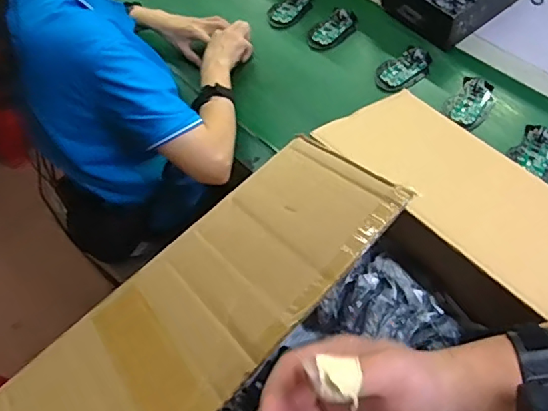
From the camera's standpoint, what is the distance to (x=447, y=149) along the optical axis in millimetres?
568

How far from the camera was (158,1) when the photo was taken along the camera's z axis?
1117 millimetres

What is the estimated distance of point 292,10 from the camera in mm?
1024

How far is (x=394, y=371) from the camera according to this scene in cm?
34.6

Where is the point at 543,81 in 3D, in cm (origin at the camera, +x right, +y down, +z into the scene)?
(48.3, -22.0, 82.9)

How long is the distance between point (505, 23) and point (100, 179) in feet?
2.605

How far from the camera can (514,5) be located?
36.95 inches

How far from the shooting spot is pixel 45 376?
0.494 metres

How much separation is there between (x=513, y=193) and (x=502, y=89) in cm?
38.5

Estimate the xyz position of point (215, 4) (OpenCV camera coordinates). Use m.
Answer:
(-0.122, -0.443, 1.104)

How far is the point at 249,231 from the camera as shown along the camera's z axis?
50.4cm

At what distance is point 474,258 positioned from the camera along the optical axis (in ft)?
1.548

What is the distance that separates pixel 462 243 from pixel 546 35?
0.650 m

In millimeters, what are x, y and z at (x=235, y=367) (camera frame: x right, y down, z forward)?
(-23, 116, 419)

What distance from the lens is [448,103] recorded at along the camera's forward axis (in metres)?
0.848

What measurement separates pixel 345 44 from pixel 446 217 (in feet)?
1.870

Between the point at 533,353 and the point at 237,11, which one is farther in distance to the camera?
the point at 237,11

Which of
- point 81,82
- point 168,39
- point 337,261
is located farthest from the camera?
point 168,39

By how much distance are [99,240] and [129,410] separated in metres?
0.714

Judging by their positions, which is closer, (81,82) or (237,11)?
(81,82)

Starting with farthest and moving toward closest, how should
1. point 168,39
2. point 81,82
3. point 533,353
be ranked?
point 168,39
point 81,82
point 533,353

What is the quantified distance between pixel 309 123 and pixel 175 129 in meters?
0.246
